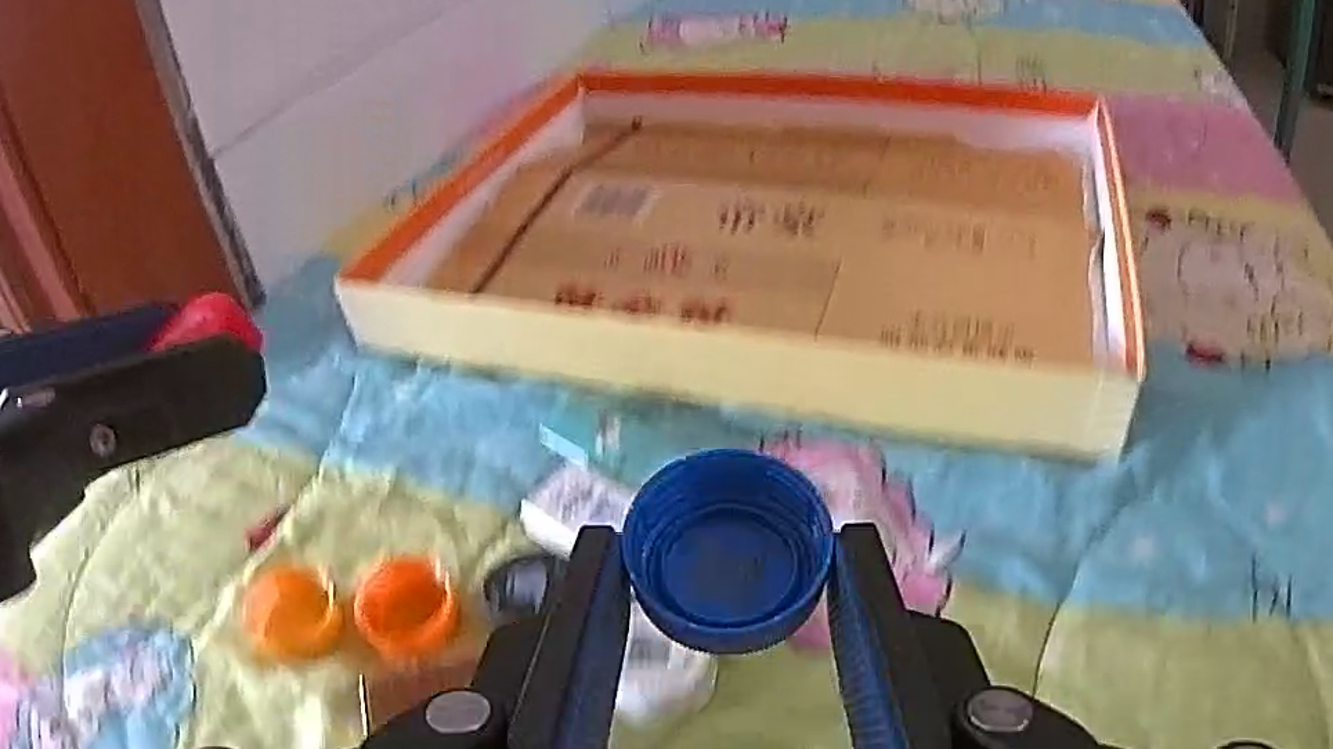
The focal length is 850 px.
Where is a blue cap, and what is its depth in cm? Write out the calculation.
Pixel: (729, 539)
Opposite edges: (727, 449), (727, 652)
Size in the image = 652 - 449 = 203 px
Physical size ≈ 3.1 cm
Distance from the camera = focal length · physical size / size in the image = 850 · 3.1 / 203 = 13.0 cm
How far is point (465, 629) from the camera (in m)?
0.222
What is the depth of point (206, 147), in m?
0.337
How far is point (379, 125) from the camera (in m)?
0.452
